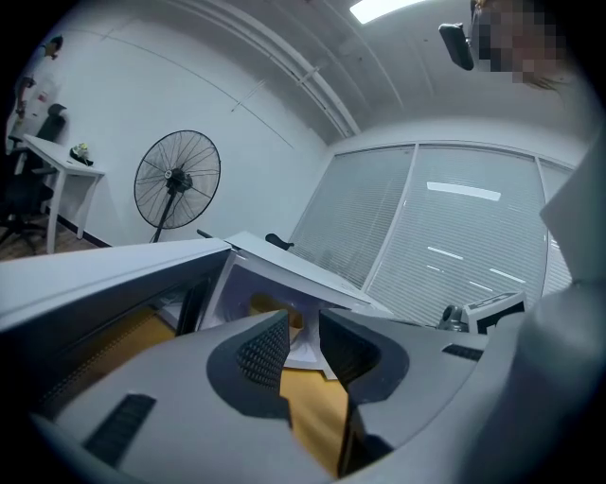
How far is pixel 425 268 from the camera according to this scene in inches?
27.54

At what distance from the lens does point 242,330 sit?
0.232ft

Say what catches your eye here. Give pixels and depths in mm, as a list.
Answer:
- yellowish container [268,305]: 388 mm

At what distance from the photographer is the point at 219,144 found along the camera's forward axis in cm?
120.4

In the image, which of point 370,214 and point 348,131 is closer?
point 370,214

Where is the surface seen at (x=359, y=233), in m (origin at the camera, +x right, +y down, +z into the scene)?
(0.461, -0.061, 1.140)

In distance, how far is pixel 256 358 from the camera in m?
0.07

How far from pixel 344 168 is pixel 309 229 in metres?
0.86

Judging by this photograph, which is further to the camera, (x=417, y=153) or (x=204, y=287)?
(x=417, y=153)

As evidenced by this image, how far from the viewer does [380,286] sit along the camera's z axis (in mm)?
859

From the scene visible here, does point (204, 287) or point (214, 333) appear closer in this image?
point (214, 333)

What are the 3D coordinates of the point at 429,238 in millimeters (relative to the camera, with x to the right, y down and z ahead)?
(798, -11, 738)

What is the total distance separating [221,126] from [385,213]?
6.017 ft

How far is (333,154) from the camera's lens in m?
1.83

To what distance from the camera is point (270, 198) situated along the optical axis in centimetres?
162.6

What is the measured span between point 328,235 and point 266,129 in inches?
57.84

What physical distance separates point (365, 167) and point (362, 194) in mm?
363

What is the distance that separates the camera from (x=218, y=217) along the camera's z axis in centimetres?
135.5
